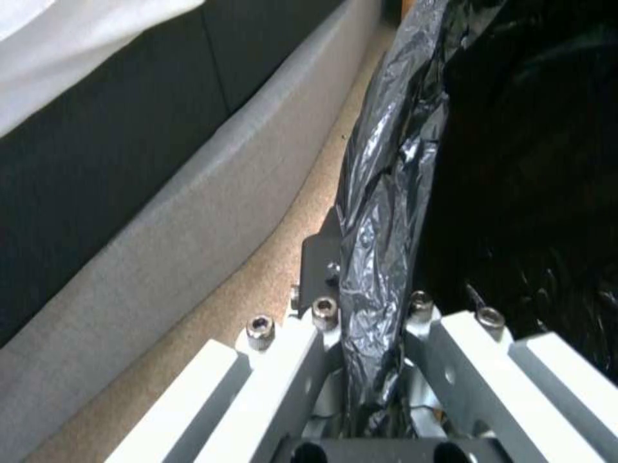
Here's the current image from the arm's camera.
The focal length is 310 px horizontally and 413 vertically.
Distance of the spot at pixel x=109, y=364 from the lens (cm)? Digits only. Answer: 43.6
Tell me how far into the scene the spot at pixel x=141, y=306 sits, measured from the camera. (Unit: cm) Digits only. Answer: 42.7
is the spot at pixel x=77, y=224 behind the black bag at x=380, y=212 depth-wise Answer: yes
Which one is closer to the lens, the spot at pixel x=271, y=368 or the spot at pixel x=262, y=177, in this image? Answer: spot at pixel x=271, y=368
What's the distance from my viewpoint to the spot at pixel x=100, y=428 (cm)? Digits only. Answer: 42.4
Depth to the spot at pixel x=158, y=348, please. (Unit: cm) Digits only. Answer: 47.6
